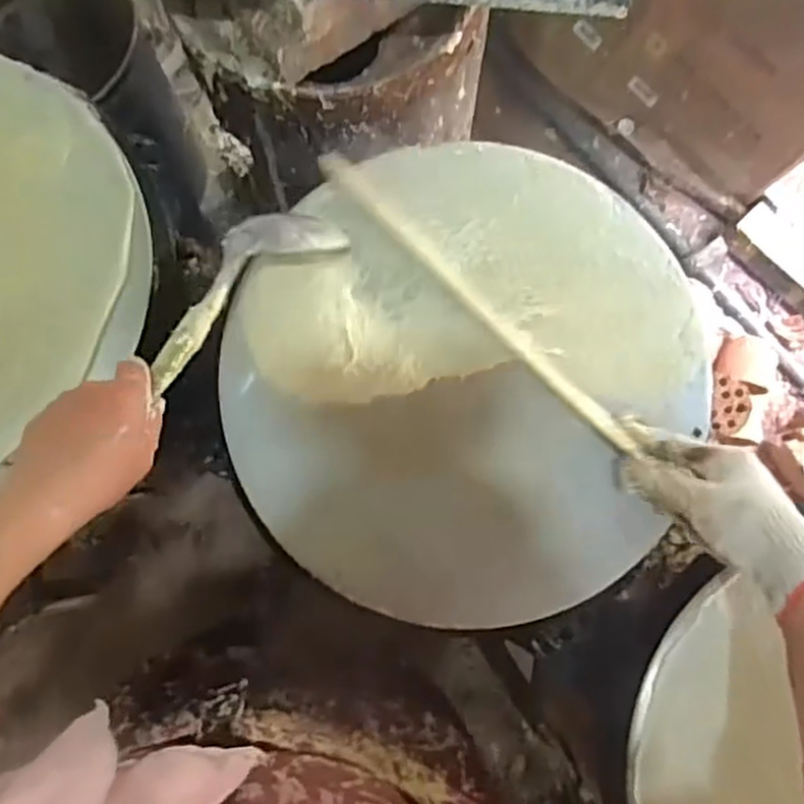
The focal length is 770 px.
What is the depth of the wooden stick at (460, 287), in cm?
61.7
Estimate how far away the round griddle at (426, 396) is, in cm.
62.0
